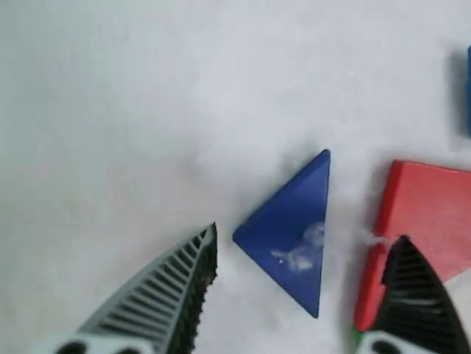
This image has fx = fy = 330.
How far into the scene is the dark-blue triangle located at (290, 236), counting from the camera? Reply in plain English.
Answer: It's roughly 124 millimeters from the lens.
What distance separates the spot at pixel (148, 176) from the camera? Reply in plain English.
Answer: Depth: 126 millimeters.
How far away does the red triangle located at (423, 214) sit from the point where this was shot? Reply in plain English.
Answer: Around 118 millimeters.
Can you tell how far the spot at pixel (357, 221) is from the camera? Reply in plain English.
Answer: The camera is 127 millimeters from the spot at pixel (357, 221).
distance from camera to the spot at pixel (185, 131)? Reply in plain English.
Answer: Depth: 122 millimeters.
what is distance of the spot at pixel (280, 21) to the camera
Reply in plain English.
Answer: The depth is 114 millimeters.
